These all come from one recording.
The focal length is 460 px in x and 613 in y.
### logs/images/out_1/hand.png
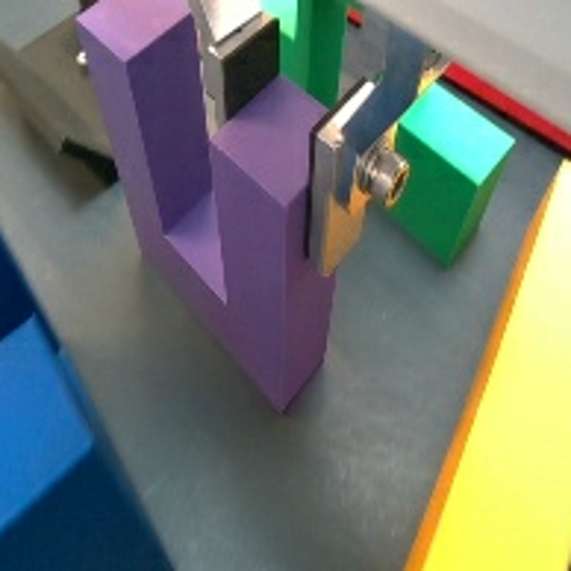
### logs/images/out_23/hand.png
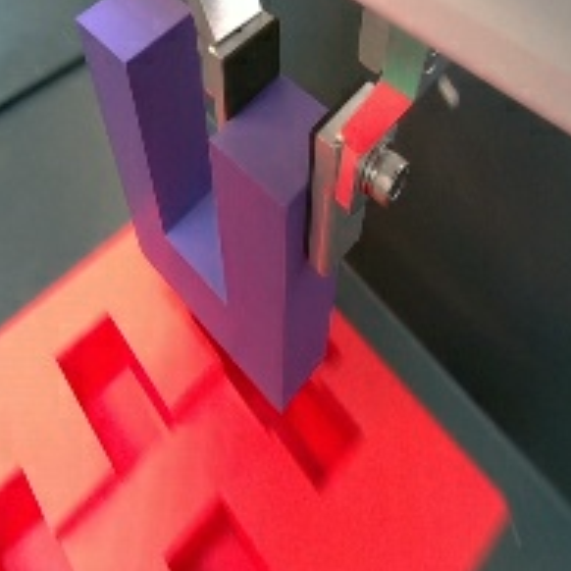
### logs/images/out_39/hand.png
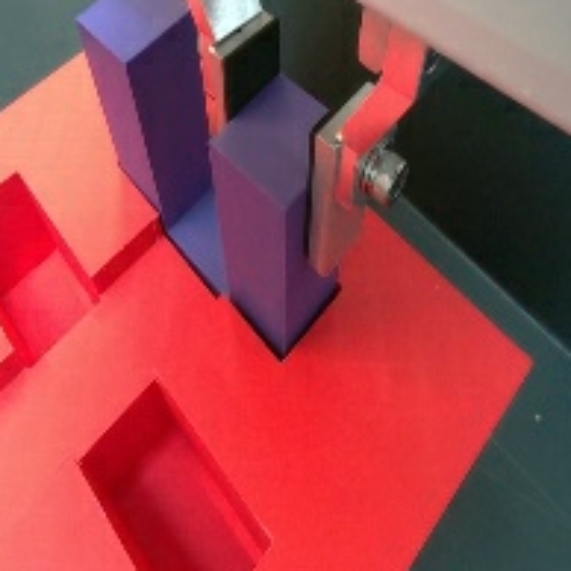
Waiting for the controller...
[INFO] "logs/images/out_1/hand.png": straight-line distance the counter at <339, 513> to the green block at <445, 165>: 122 mm
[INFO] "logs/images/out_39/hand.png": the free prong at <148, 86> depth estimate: 169 mm
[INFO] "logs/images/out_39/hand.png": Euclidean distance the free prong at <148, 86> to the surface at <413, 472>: 138 mm
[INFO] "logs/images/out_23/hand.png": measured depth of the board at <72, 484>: 212 mm
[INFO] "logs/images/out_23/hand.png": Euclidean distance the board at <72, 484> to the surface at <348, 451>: 140 mm
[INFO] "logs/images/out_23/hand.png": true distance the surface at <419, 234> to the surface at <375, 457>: 120 mm
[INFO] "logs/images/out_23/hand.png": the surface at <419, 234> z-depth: 296 mm
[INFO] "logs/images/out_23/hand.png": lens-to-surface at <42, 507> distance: 207 mm
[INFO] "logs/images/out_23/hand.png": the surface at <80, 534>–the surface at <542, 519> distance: 253 mm
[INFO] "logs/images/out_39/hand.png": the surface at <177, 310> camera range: 182 mm
